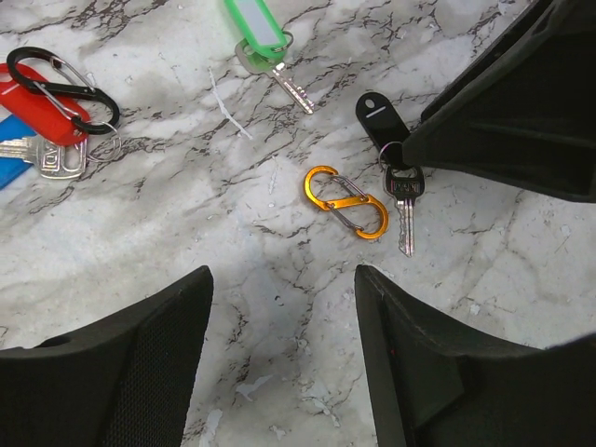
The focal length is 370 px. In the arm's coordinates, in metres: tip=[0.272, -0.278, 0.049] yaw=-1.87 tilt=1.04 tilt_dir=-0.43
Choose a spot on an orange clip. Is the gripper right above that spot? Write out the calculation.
Orange clip: at (345, 201)
Spot straight below the gripper: (271, 275)
Gap right in the image ≈ 0.038 m
Gap up in the image ≈ 0.039 m
Image right, in the arm's axes = (cos(yaw), sin(yaw)) = (cos(-1.87), sin(-1.87)) = (-0.295, -0.956)
Image up, in the arm's axes = (-sin(yaw), cos(yaw)) = (0.956, -0.295)
Move = gap right · image right + gap up · image up = 0.038 · (-0.295, -0.956) + 0.039 · (0.956, -0.295) = (0.026, -0.048) m
New position = tip + move = (0.272, -0.278) + (0.026, -0.048) = (0.298, -0.326) m
Length of the move = √(0.026² + (-0.048)²) = 0.055 m
Lined up (within 0.02 m)? 0.055 ≥ 0.02, so no
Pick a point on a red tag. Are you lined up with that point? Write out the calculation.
Red tag: at (42, 111)
Spot straight below the gripper: (271, 275)
Gap right in the image ≈ -0.105 m
Gap up in the image ≈ 0.072 m
Image right, in the arm's axes = (cos(yaw), sin(yaw)) = (cos(-1.87), sin(-1.87)) = (-0.295, -0.956)
Image up, in the arm's axes = (-sin(yaw), cos(yaw)) = (0.956, -0.295)
Move = gap right · image right + gap up · image up = -0.105 · (-0.295, -0.956) + 0.072 · (0.956, -0.295) = (0.100, 0.079) m
New position = tip + move = (0.272, -0.278) + (0.100, 0.079) = (0.372, -0.199) m
Length of the move = √(0.100² + 0.079²) = 0.127 m
Lined up (within 0.02 m)? 0.127 ≥ 0.02, so no
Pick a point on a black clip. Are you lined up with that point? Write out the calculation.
Black clip: at (37, 52)
Spot straight below the gripper: (271, 275)
Gap right in the image ≈ -0.110 m
Gap up in the image ≈ 0.101 m
Image right, in the arm's axes = (cos(yaw), sin(yaw)) = (cos(-1.87), sin(-1.87)) = (-0.295, -0.956)
Image up, in the arm's axes = (-sin(yaw), cos(yaw)) = (0.956, -0.295)
Move = gap right · image right + gap up · image up = -0.110 · (-0.295, -0.956) + 0.101 · (0.956, -0.295) = (0.129, 0.075) m
New position = tip + move = (0.272, -0.278) + (0.129, 0.075) = (0.401, -0.203) m
Length of the move = √(0.129² + 0.075²) = 0.149 m
Lined up (within 0.02 m)? 0.149 ≥ 0.02, so no
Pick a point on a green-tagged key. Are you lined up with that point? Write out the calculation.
Green-tagged key: at (253, 22)
Spot straight below the gripper: (271, 275)
Gap right in the image ≈ -0.012 m
Gap up in the image ≈ 0.130 m
Image right, in the arm's axes = (cos(yaw), sin(yaw)) = (cos(-1.87), sin(-1.87)) = (-0.295, -0.956)
Image up, in the arm's axes = (-sin(yaw), cos(yaw)) = (0.956, -0.295)
Move = gap right · image right + gap up · image up = -0.012 · (-0.295, -0.956) + 0.130 · (0.956, -0.295) = (0.128, -0.027) m
New position = tip + move = (0.272, -0.278) + (0.128, -0.027) = (0.400, -0.305) m
Length of the move = √(0.128² + (-0.027)²) = 0.131 m
Lined up (within 0.02 m)? 0.131 ≥ 0.02, so no
